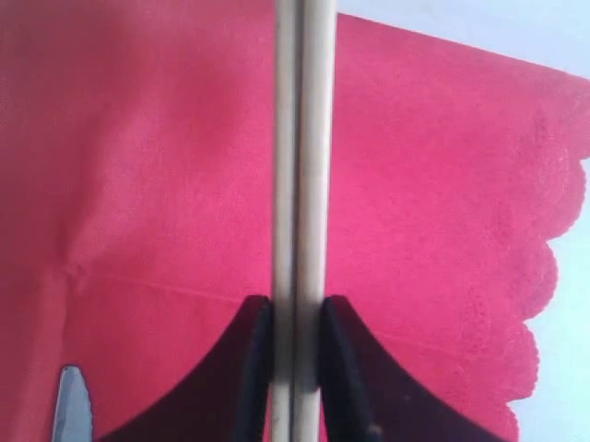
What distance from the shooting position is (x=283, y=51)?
0.302 feet

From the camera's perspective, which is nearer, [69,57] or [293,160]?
[293,160]

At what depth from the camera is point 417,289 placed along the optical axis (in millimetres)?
195

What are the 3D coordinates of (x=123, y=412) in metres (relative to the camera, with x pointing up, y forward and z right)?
(-0.086, 0.189, -0.070)

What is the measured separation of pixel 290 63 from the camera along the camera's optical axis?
0.092m

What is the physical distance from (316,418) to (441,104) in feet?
0.439

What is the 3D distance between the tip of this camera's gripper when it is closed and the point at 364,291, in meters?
0.079

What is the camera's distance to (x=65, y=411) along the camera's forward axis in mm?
187

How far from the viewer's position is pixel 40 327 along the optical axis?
0.604 feet

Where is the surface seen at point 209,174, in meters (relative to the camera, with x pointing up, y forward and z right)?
(0.012, 0.189, -0.035)

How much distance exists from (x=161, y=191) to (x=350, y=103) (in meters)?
0.086

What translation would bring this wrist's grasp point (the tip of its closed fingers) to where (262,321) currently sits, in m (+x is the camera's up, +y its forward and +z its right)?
(0.008, -0.021, -0.008)

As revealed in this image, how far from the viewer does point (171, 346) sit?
19.0 centimetres

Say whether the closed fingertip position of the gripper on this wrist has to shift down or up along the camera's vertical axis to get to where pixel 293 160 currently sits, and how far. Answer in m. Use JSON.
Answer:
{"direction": "up", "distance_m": 0.043}

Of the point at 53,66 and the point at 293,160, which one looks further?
the point at 53,66

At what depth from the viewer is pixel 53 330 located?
185mm

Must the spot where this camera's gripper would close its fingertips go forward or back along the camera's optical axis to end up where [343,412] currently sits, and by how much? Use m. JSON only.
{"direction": "back", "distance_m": 0.041}

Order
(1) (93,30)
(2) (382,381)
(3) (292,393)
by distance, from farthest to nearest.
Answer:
(1) (93,30) > (3) (292,393) > (2) (382,381)

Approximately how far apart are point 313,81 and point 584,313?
0.588 ft

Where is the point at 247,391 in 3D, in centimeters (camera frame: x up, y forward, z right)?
(-3.1, 7.4, -0.7)

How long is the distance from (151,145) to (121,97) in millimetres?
22

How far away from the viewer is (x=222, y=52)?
18.6 centimetres

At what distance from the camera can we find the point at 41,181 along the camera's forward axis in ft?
0.607

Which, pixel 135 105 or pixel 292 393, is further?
pixel 135 105

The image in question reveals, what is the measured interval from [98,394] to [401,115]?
0.558 feet

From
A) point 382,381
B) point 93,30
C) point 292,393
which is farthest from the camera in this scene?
point 93,30

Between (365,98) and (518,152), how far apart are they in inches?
2.65
